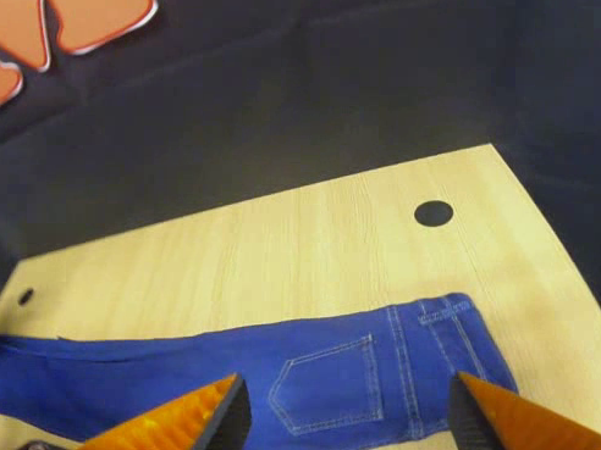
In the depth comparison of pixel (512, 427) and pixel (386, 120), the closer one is pixel (512, 427).
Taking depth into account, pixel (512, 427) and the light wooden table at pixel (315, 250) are 14.9 inches apart.
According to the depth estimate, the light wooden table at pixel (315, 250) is 18.3 inches from the camera.
